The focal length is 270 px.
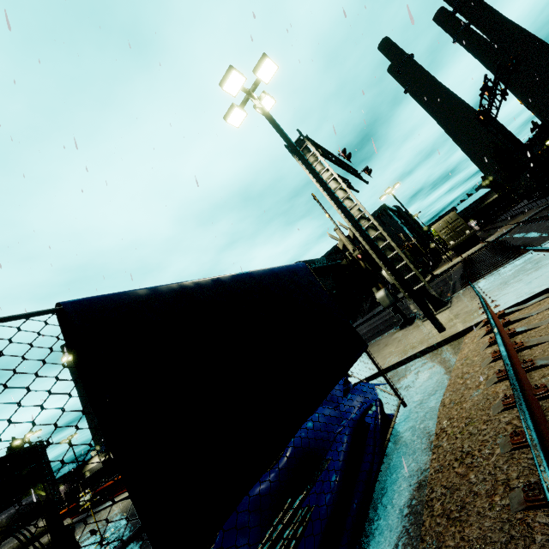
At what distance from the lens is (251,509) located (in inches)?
152

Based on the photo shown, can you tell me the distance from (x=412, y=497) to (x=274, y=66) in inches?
447

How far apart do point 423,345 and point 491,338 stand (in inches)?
98.4

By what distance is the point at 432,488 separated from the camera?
2764 millimetres

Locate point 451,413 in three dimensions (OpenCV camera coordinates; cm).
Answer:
(242, 190, 375)

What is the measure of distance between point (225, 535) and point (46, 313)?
12.7ft

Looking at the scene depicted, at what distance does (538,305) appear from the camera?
5.24 m

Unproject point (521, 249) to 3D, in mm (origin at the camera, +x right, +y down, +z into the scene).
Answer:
(9530, -974, 10570)

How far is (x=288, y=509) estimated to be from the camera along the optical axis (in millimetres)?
3744

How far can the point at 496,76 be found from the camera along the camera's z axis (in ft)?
58.0

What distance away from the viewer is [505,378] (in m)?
3.50

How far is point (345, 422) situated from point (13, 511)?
28349 millimetres

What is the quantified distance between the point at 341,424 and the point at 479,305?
4.97 metres

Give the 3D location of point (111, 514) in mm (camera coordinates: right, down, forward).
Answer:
(-8818, 13006, 14891)

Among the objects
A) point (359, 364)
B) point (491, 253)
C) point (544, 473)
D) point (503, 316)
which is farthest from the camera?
point (491, 253)

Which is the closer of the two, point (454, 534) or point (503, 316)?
point (454, 534)

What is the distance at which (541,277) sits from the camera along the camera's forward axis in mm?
6289

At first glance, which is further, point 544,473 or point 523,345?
point 523,345

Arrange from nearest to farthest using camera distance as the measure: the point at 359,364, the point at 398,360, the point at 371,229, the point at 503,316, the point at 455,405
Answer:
1. the point at 455,405
2. the point at 503,316
3. the point at 398,360
4. the point at 359,364
5. the point at 371,229

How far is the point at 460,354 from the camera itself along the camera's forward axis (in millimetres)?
5520

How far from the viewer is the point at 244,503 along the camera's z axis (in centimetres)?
396

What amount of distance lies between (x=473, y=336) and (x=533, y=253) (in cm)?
569

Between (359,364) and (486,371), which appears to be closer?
(486,371)
